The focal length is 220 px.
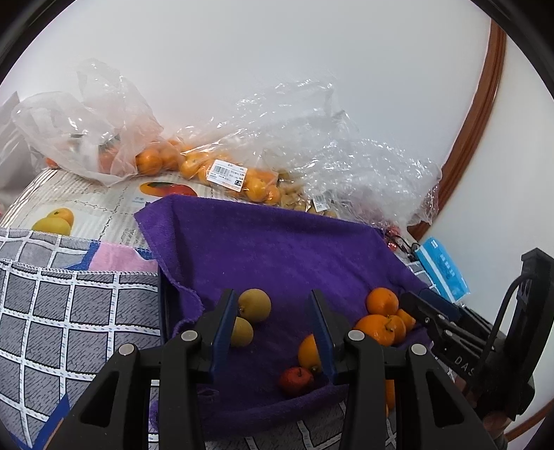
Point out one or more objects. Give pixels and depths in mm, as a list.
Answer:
- small red fruit (295, 380): 118 mm
- purple towel (276, 252): 250 mm

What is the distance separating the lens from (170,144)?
1.008 feet

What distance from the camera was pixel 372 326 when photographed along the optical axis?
17.1cm

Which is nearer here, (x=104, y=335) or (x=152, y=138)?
(x=104, y=335)

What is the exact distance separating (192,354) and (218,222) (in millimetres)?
172

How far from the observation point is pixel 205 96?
1.028 ft

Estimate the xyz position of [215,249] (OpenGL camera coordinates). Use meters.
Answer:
(-0.062, -0.025, -0.212)

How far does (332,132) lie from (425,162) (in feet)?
0.588

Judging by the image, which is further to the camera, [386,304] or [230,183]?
[230,183]

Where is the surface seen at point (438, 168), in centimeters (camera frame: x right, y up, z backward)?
(25.4, 9.5, -26.3)

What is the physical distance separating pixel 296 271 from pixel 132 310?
0.172m

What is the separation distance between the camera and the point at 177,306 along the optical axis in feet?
0.410

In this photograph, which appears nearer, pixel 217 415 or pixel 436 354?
pixel 217 415

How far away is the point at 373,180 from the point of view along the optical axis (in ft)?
1.131

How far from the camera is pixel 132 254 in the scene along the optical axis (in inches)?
6.55

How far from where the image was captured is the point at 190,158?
1.004 feet

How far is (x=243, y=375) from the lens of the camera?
124 millimetres

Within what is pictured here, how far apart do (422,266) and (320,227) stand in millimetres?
291
